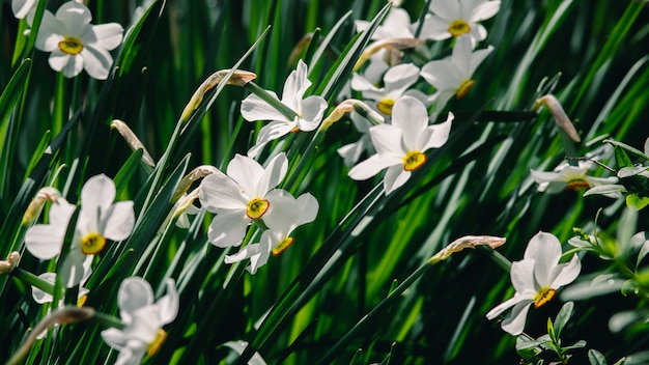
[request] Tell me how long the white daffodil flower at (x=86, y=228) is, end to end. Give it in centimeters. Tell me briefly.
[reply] Somewhere around 5.6cm.
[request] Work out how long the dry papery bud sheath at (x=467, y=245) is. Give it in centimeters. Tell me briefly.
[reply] Maybe 4.7cm.
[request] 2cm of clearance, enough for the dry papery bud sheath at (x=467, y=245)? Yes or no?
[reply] yes
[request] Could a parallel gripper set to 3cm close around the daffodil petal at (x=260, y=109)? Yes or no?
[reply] yes
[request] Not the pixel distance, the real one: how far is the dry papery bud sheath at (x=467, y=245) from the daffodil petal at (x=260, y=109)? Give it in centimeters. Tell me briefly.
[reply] Estimated: 15.1cm.
